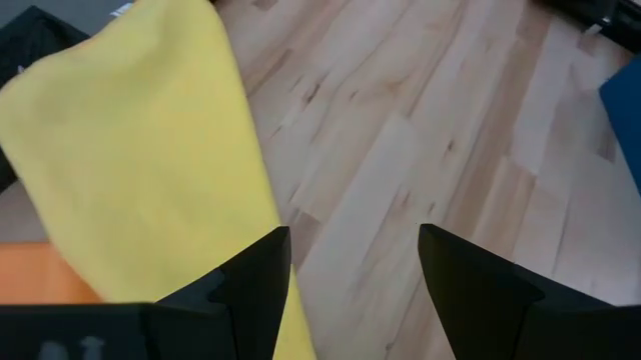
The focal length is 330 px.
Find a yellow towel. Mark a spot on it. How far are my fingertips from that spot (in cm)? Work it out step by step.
Where the fingertips would meet: at (353, 240), depth ≈ 11.0 cm
Yellow towel: at (127, 136), depth ≈ 26.9 cm
Forward = object depth − fingertip depth = 26.9 − 11.0 = 15.9 cm
Right of the fingertips ≈ -17.3 cm
Down from the fingertips ≈ -5.8 cm
Straight-line distance = √(forward² + right² + down²) = √(15.9² + (-17.3)² + (-5.8)²) = 24.2 cm
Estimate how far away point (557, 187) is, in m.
0.364
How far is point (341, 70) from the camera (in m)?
0.358
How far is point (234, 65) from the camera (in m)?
0.321
